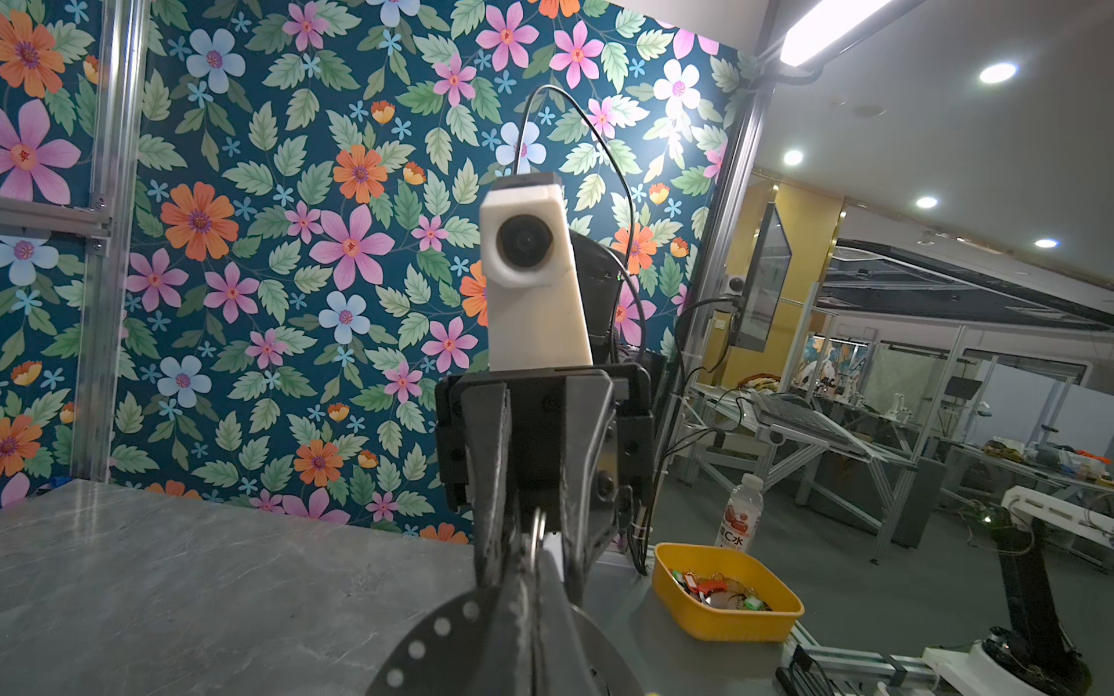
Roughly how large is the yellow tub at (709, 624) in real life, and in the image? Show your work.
Real size ~ 25.8 cm
Opposite edges: (654, 588), (800, 602)
Size in pixels = sqrt((800 - 654)**2 + (602 - 588)**2) = 147 px
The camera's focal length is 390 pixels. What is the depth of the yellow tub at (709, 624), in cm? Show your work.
Distance = focal length * real size / size in pixels = 390 * 25.8 / 147 = 68.4 cm
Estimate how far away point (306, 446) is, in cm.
74.1
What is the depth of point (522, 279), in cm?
16.9
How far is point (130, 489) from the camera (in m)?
0.649
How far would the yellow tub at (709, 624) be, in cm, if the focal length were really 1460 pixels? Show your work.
Distance = focal length * real size / size in pixels = 1460 * 25.8 / 147 = 256.2 cm
